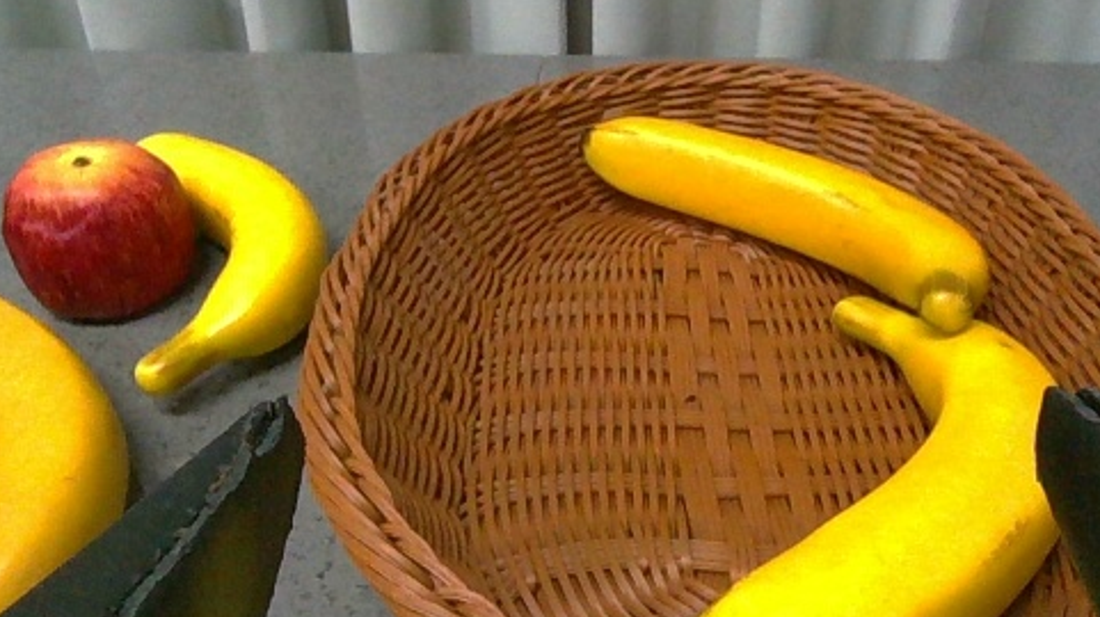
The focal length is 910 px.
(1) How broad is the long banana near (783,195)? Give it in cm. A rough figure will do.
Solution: 4
